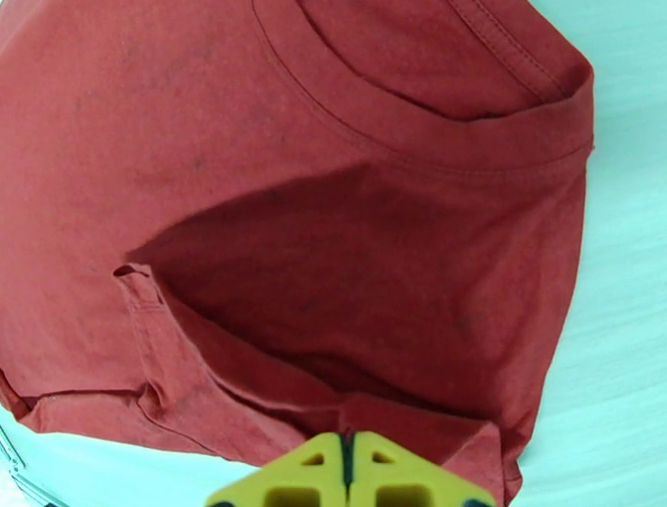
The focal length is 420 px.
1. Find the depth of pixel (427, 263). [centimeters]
Approx. 15.8 centimeters
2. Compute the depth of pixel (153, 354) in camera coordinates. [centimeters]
Approx. 22.2 centimeters
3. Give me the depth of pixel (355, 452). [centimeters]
Approx. 8.0 centimeters
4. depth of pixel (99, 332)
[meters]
Approx. 0.246 meters
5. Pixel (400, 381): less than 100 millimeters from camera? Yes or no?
No
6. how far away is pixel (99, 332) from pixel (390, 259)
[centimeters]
Approx. 20.6 centimeters
